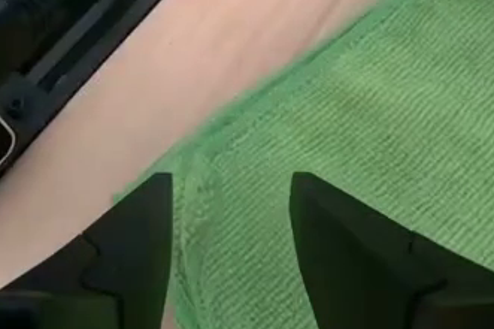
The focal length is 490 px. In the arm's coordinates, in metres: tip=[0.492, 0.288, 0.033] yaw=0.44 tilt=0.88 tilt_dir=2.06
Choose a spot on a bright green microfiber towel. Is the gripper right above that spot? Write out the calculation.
Bright green microfiber towel: pixel (476, 111)
Spot straight below the gripper: (236, 236)
Offset right in the picture ≈ 0.079 m
Offset up in the picture ≈ 0.039 m
Picture right, in the arm's axes = (cos(yaw), sin(yaw)) = (cos(0.44), sin(0.44)) = (0.905, 0.426)
Picture up, in the arm's axes = (-sin(yaw), cos(yaw)) = (-0.426, 0.905)
Move = offset right · picture right + offset up · picture up = 0.079 · (0.905, 0.426) + 0.039 · (-0.426, 0.905) = (0.055, 0.069) m
New position = tip + move = (0.492, 0.288) + (0.055, 0.069) = (0.547, 0.357) m
Length of the move = √(0.055² + 0.069²) = 0.088 m
Lined up (within 0.02 m)? 0.088 ≥ 0.02, so no
